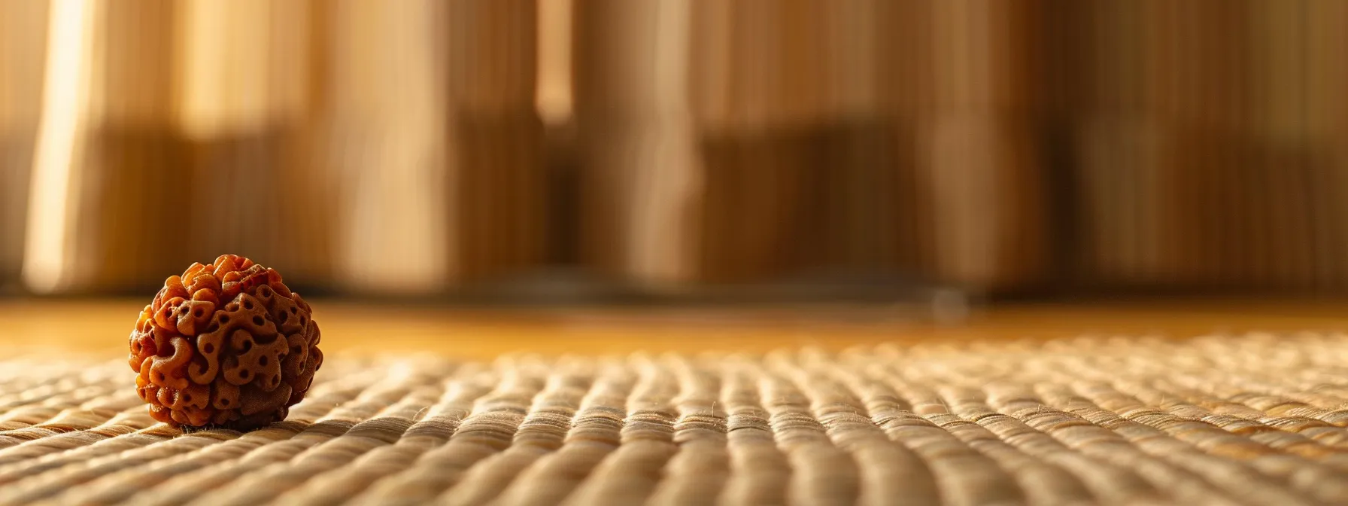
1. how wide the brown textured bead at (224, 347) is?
2.1 cm wide.
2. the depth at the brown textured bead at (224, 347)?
17.4 cm from the camera.
